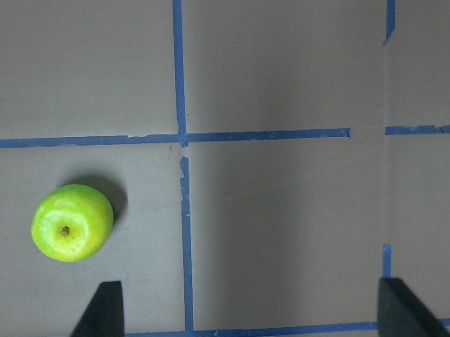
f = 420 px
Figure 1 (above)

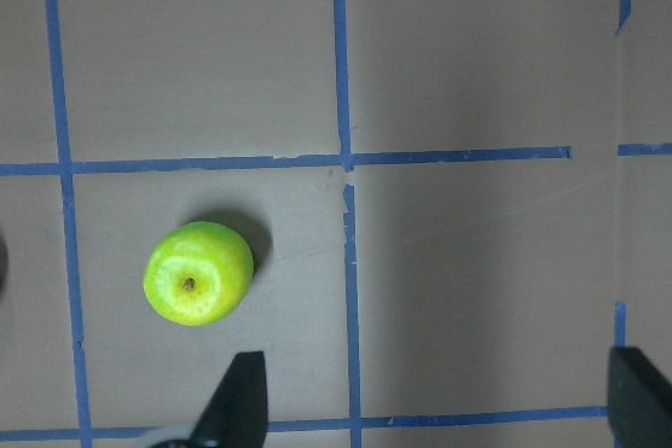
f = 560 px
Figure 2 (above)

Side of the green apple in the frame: left.
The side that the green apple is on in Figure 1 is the left.
